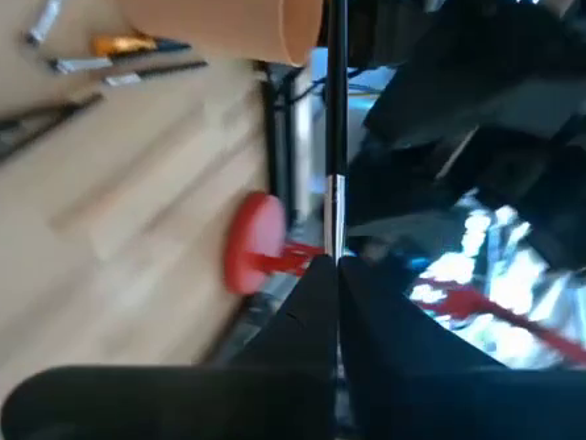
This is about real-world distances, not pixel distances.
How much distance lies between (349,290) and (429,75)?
78mm

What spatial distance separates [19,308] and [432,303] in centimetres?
43.6

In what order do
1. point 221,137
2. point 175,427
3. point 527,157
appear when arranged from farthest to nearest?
point 221,137
point 527,157
point 175,427

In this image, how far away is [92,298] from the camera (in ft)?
1.143

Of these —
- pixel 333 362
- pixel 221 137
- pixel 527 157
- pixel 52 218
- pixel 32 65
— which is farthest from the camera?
pixel 221 137

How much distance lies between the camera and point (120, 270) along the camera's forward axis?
37.1 cm

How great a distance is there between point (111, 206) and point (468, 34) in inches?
11.56

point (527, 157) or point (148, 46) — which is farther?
point (148, 46)

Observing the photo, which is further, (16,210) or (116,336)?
(116,336)

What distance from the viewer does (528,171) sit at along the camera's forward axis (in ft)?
0.604

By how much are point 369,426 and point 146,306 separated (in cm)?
38.4

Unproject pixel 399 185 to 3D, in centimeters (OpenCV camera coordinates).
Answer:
(4.3, -1.4, 17.3)

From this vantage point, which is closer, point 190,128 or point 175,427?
point 175,427

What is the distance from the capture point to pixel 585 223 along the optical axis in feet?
0.567

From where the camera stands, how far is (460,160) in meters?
0.184

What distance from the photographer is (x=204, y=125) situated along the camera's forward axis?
0.442m

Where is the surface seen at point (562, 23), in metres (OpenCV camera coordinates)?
(0.087, -0.064, 0.134)

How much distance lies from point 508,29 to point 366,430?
0.431 feet

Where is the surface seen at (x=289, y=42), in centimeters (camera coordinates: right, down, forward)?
(-0.3, -12.6, 30.4)

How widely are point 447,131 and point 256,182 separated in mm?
483

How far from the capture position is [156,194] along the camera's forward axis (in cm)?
39.4

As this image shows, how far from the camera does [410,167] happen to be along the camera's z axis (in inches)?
7.00

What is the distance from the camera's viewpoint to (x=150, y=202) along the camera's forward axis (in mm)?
390
